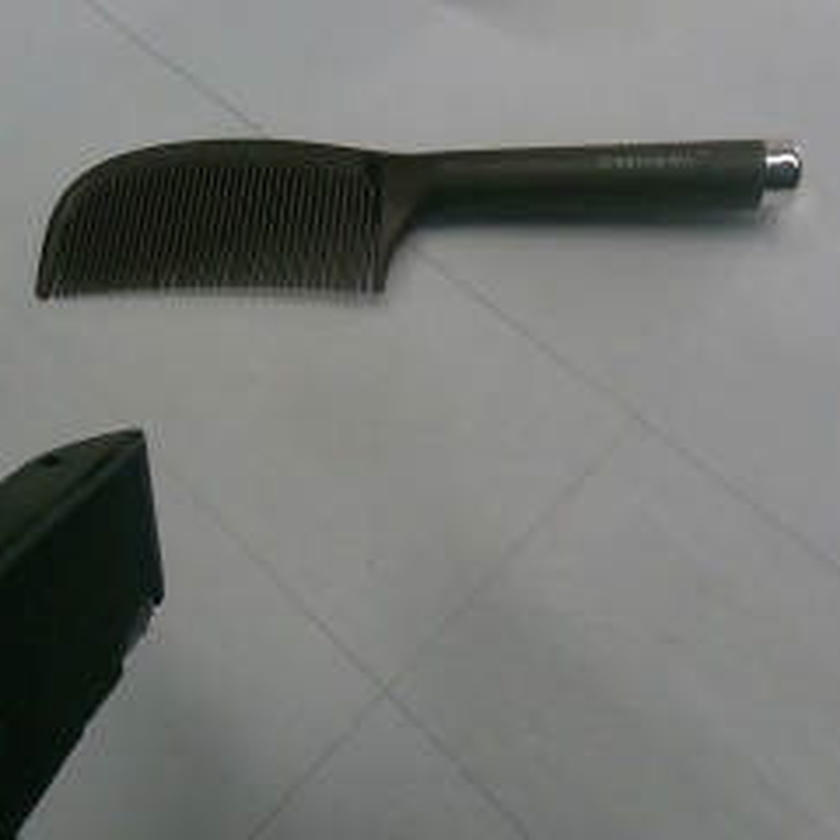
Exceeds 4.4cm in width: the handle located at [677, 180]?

No

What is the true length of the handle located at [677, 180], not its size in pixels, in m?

0.104m

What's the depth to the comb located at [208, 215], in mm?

225mm

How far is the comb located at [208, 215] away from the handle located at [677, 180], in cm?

13.5cm

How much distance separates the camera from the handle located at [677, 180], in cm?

20.6cm

